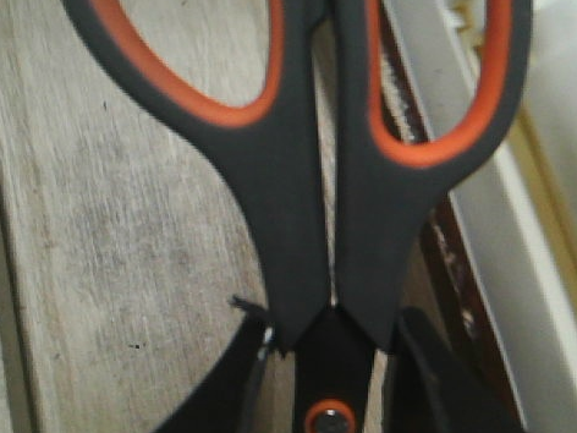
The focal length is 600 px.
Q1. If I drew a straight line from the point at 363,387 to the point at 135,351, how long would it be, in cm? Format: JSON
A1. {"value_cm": 14.1}

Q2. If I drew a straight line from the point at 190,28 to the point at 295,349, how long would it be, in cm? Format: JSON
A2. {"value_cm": 21.4}

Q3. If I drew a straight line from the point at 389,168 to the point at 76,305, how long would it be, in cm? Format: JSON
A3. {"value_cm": 17.2}

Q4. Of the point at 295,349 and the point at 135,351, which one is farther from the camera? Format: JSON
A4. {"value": "point at 135,351"}

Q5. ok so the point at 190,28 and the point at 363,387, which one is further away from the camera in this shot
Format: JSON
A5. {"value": "point at 190,28"}

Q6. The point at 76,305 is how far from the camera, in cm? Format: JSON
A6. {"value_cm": 23.5}

